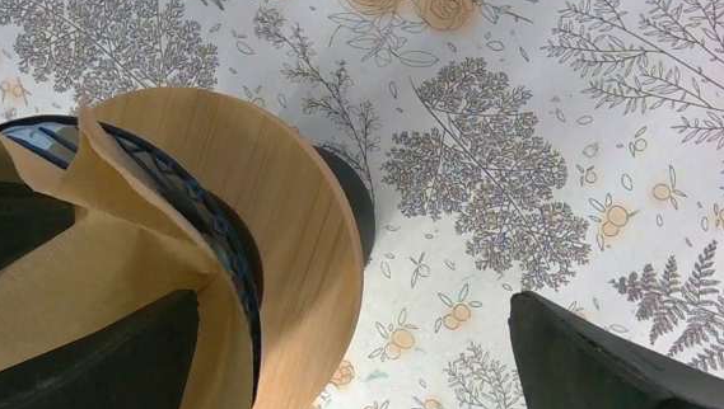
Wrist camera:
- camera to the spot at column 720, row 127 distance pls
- roughly 0.275 meters
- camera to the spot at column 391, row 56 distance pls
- roughly 0.299 meters
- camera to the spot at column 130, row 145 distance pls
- roughly 0.122 meters
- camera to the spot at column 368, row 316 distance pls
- roughly 0.314 meters
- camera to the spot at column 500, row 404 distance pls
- roughly 0.305 meters
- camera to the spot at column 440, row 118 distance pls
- roughly 0.298 meters
